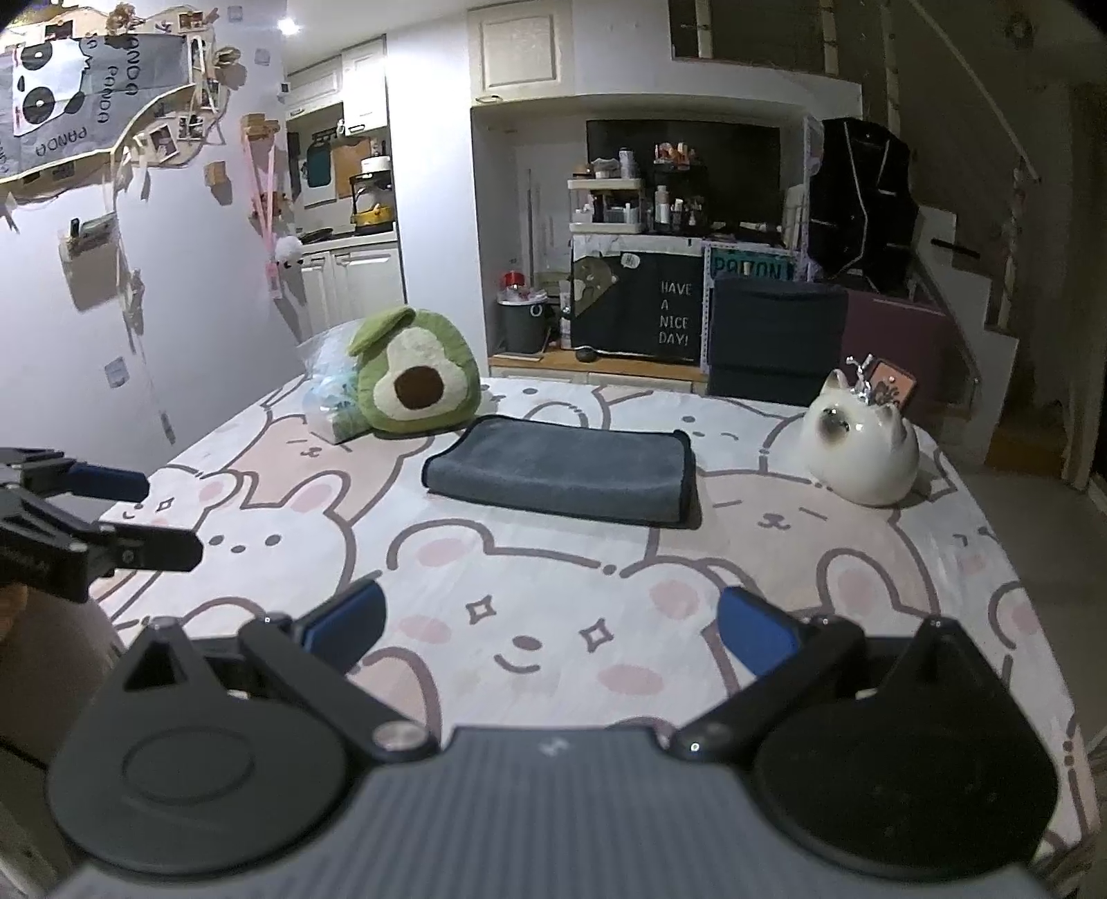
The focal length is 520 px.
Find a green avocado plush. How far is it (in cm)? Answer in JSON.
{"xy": [416, 366], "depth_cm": 69.1}
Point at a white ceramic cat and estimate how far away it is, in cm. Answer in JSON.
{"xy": [858, 447], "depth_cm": 50.9}
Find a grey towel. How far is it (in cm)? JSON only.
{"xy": [513, 463], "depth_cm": 61.5}
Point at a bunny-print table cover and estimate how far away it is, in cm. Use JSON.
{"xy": [532, 619], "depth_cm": 42.1}
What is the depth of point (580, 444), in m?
0.656
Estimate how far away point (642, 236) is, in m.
2.081
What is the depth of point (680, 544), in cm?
49.7
